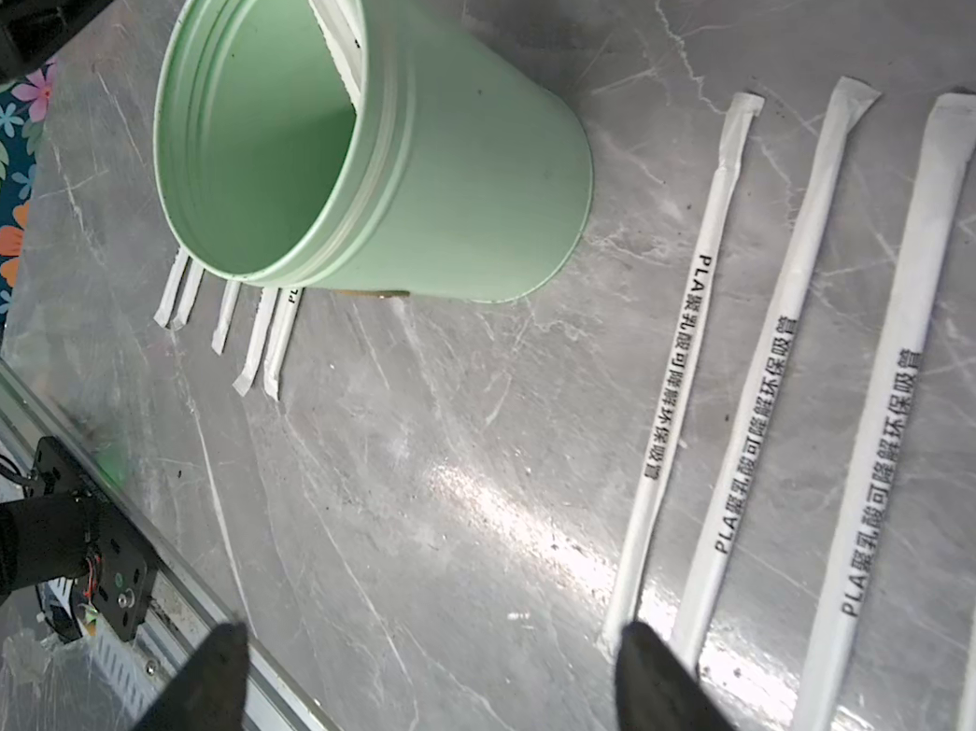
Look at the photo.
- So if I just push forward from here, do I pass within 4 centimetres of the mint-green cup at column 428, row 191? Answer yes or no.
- Yes.
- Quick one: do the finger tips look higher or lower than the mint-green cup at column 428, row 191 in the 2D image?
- Lower.
